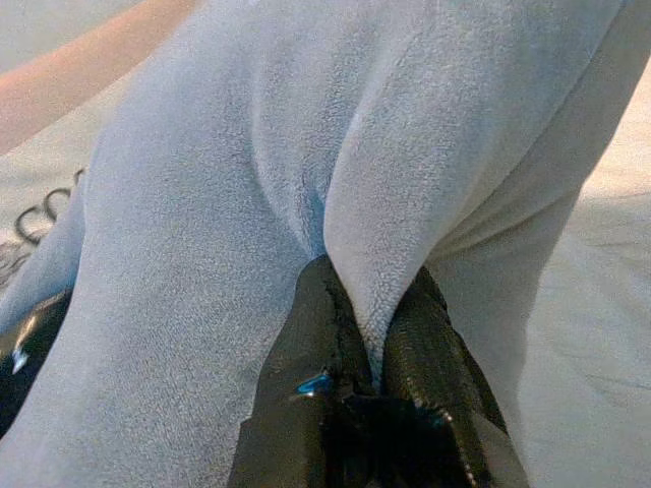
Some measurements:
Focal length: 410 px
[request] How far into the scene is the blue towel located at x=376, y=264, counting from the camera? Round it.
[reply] Close to 0.07 m.
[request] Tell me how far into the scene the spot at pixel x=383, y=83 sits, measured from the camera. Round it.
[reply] Approximately 0.08 m.
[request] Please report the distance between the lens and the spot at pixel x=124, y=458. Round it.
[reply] Somewhere near 0.09 m.
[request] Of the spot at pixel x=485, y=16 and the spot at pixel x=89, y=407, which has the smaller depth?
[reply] The spot at pixel x=485, y=16, it seems.
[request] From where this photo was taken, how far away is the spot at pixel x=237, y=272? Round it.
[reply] Looks like 0.10 m.
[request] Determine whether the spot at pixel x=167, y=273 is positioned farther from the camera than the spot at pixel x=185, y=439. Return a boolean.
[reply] true
